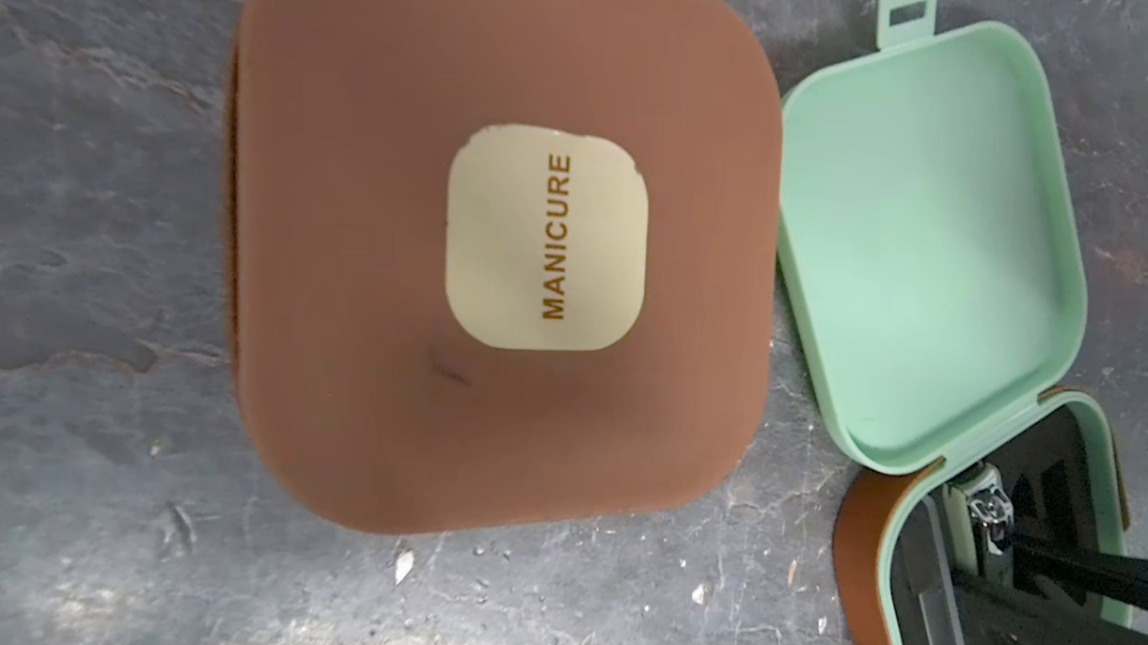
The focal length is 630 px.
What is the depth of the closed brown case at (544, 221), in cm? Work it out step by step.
Physical size ≈ 10.5 cm
Edge pixels: (232, 213), (775, 227)
Apparent size = √((775 - 232)² + (227 - 213)²) = 543 px
Depth = focal length × physical size / apparent size = 630 × 10.5 / 543 = 12.2 cm
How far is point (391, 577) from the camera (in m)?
0.143
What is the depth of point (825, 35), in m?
0.177
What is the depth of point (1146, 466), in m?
0.259
